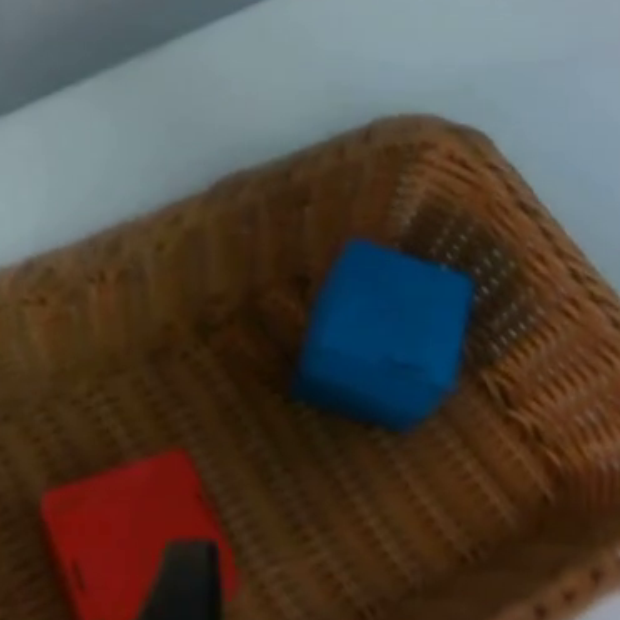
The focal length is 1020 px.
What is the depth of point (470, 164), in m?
0.409
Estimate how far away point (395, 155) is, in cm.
41.2
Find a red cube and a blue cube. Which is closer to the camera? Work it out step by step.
Red cube: pixel (115, 520), depth ≈ 32.4 cm
Blue cube: pixel (385, 334), depth ≈ 36.7 cm
Depths: 32.4 < 36.7
Answer: red cube
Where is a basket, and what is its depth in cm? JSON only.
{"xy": [404, 559], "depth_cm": 38.5}
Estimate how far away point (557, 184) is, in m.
0.495
